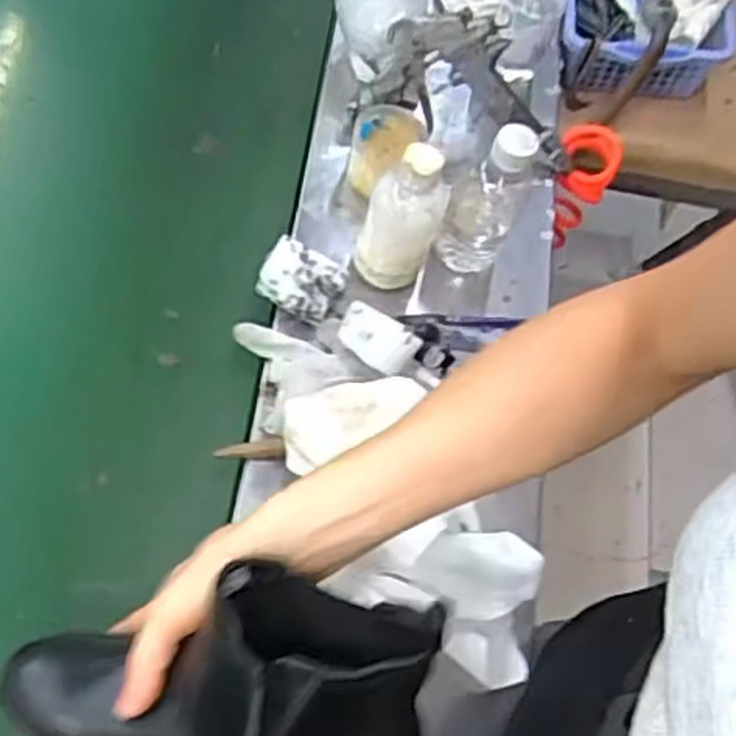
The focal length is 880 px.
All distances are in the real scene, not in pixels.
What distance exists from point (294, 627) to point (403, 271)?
0.402 meters

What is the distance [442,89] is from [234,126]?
0.217 meters

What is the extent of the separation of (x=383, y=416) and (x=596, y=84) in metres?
0.558

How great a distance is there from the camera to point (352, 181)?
2.728 feet

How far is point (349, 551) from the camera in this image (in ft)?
1.479

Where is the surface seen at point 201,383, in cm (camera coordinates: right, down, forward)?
(-14.2, 1.4, 72.8)

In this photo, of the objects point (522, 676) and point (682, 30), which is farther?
point (682, 30)

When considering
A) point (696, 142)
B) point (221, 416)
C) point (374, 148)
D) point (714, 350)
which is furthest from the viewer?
point (696, 142)

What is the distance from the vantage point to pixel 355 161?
826 mm

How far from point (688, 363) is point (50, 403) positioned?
0.488m

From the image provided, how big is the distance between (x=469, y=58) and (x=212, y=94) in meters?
0.258

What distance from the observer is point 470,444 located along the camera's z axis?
0.448 m

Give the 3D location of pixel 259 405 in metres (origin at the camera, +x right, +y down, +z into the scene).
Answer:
(-0.089, 0.031, 0.699)

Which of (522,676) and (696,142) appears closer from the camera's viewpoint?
(522,676)

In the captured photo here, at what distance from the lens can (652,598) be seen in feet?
2.034

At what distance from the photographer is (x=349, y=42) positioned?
88.3cm

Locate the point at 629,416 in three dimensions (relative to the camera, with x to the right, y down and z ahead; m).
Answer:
(0.129, 0.026, 0.464)

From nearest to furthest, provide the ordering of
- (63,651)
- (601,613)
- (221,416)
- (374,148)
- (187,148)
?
1. (63,651)
2. (601,613)
3. (221,416)
4. (374,148)
5. (187,148)

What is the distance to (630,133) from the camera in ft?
3.303

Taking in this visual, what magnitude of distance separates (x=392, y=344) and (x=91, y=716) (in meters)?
0.339

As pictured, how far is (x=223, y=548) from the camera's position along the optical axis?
0.439 meters

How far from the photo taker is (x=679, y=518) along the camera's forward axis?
158.9 centimetres
